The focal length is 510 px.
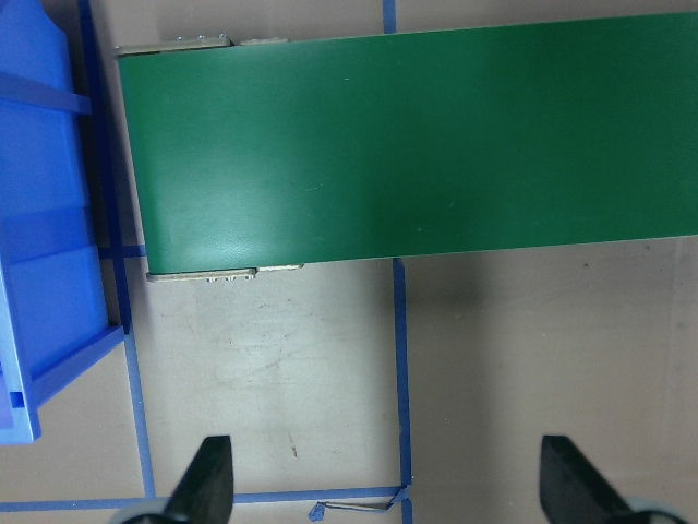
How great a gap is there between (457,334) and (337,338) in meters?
0.106

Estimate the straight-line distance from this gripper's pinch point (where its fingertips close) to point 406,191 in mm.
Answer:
226

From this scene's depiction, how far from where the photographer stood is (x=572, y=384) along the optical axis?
0.456 m

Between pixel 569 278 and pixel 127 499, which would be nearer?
pixel 569 278

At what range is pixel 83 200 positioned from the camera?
0.409 metres

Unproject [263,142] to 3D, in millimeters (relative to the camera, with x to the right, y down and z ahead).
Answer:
(-61, -84, 351)

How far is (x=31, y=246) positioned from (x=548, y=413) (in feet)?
1.437

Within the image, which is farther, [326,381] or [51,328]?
[326,381]

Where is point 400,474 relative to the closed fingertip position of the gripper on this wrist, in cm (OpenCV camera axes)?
(3.3, 13.9, 31.2)

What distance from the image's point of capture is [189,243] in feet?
1.192

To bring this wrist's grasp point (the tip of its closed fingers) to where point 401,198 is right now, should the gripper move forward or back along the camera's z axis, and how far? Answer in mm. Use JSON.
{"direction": "forward", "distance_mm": 197}

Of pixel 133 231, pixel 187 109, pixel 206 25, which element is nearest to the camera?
pixel 187 109

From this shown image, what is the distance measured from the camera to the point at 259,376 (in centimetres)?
45.5

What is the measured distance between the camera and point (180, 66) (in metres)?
0.341

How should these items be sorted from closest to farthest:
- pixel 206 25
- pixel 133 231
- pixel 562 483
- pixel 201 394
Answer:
pixel 562 483
pixel 206 25
pixel 133 231
pixel 201 394

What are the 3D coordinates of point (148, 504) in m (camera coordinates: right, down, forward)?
(-0.191, 0.226, 0.475)

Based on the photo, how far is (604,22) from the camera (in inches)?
13.26

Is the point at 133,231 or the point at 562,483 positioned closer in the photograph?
the point at 562,483

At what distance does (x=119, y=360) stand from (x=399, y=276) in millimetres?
260

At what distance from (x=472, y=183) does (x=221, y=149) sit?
0.580ft

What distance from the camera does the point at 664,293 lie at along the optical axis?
1.444 ft

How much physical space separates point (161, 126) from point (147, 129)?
0.010m

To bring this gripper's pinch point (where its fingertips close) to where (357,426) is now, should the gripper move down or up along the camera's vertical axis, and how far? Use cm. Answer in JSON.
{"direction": "down", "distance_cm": 9.1}

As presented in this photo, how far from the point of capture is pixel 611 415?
18.17 inches

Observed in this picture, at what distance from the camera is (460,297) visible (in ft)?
1.447

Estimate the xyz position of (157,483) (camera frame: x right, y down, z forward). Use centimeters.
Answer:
(-18.2, 20.5, 47.4)

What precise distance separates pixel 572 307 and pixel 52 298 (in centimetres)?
41.5
